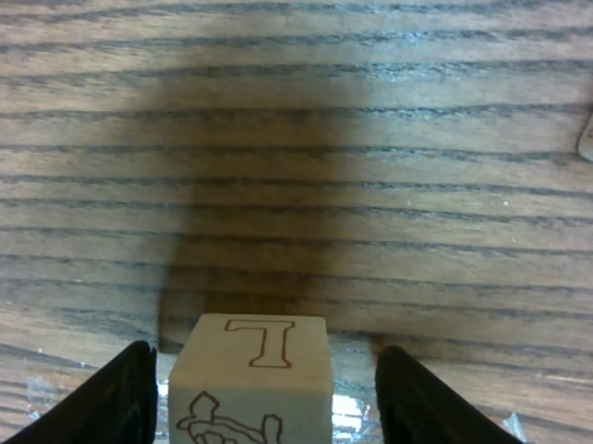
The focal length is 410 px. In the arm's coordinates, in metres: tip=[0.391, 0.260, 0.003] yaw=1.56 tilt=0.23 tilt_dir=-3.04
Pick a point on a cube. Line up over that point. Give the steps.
Cube: at (250, 397)
Going straight down, the gripper lands at: (275, 365)
Offset right in the picture ≈ -0.004 m
Offset up in the picture ≈ 0.008 m (as if seen from straight overhead; perspective puts the point's pixel below the landing spot)
Picture right, in the arm's axes = (cos(yaw), sin(yaw)) = (cos(1.56), sin(1.56)) = (0.011, 1.000)
Picture up, in the arm's axes = (-sin(yaw), cos(yaw)) = (-1.000, 0.011)
Move = offset right × picture right + offset up × picture up = -0.004 × (0.011, 1.000) + 0.008 × (-1.000, 0.011) = (-0.008, -0.004) m
Goal = tip + move = (0.391, 0.260) + (-0.008, -0.004) = (0.383, 0.256) m
Distance to move = √((-0.008)² + (-0.004)²) = 0.009 m
Already lined up (within 0.02 m)? 0.009 < 0.02, so yes
